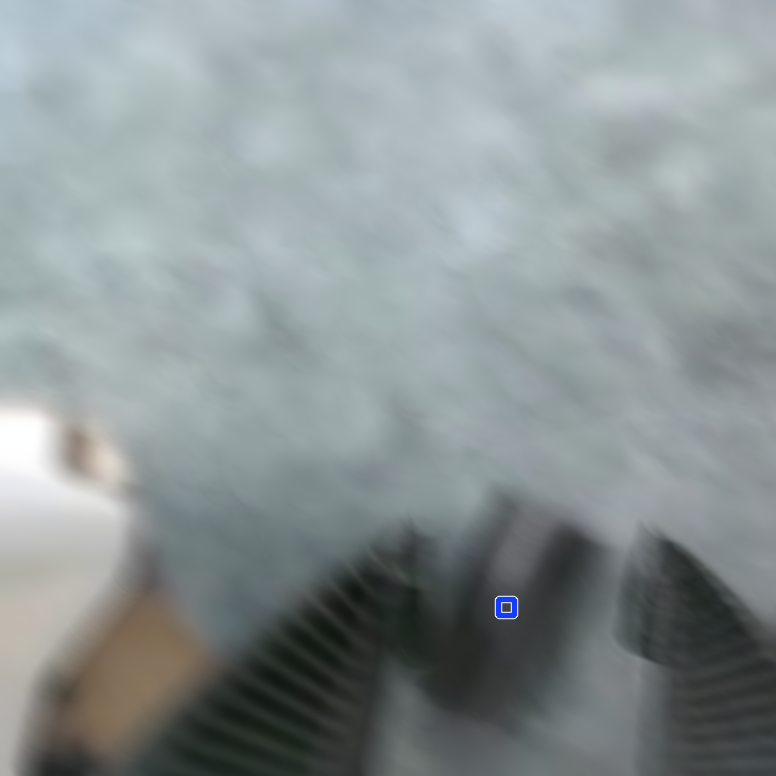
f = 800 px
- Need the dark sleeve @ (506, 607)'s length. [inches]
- 1.4 in
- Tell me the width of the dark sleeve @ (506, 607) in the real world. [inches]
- 0.7 in
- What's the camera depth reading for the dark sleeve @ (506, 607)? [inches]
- 5.1 in
